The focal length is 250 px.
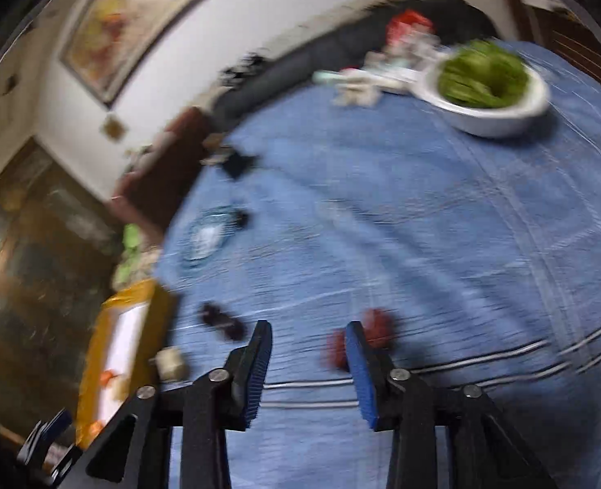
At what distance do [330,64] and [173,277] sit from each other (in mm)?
1259

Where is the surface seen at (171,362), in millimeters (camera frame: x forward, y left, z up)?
(215, 136, -120)

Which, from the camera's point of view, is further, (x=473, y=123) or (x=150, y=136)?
(x=150, y=136)

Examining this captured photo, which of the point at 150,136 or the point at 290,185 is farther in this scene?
the point at 150,136

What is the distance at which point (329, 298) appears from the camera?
19.0cm

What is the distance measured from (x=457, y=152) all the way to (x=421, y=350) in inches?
7.38

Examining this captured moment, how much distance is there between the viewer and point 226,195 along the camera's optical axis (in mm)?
410

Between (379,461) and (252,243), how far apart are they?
252 millimetres

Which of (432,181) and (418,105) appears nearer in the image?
(432,181)

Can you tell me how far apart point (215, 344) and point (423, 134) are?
1.042 feet

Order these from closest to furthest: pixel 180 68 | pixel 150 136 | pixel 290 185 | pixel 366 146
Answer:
pixel 366 146 → pixel 290 185 → pixel 180 68 → pixel 150 136

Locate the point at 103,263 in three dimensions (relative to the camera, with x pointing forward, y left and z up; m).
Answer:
(2.373, 2.418, -0.173)

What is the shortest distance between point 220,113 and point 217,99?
117 millimetres

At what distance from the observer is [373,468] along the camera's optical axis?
9.7 cm

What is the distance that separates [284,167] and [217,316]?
0.22m

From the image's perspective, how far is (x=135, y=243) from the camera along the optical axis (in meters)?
1.91

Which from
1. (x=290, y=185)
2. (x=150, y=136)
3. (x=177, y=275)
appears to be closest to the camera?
(x=290, y=185)

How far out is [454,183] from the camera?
0.18 meters

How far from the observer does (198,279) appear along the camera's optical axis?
1.036ft

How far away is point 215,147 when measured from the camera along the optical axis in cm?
40.3

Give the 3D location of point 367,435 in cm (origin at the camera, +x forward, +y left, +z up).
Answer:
(11.3, -4.0, -11.3)

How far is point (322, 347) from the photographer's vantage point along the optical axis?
0.552ft

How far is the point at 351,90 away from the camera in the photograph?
0.37 metres
